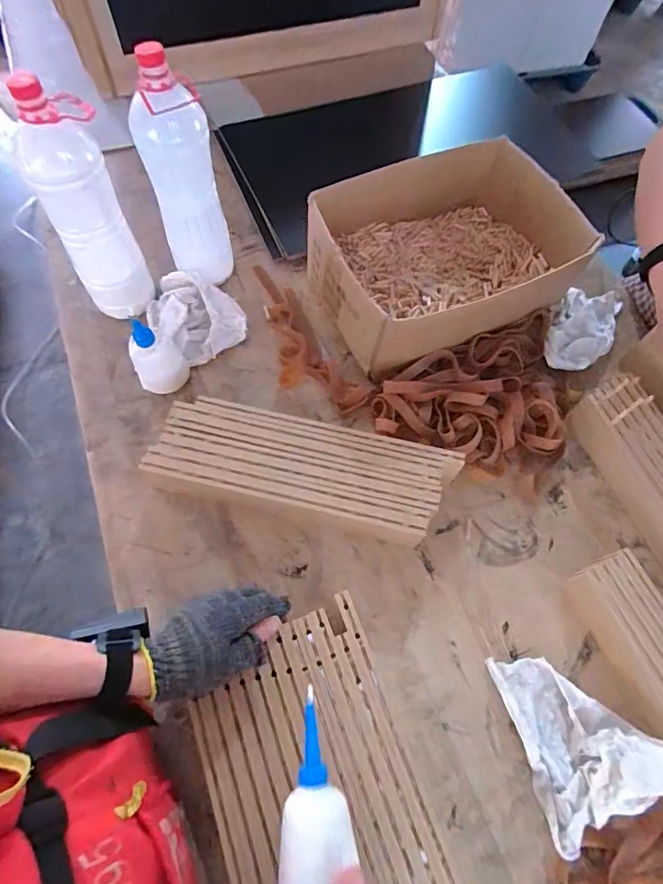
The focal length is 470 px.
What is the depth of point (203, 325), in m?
0.696
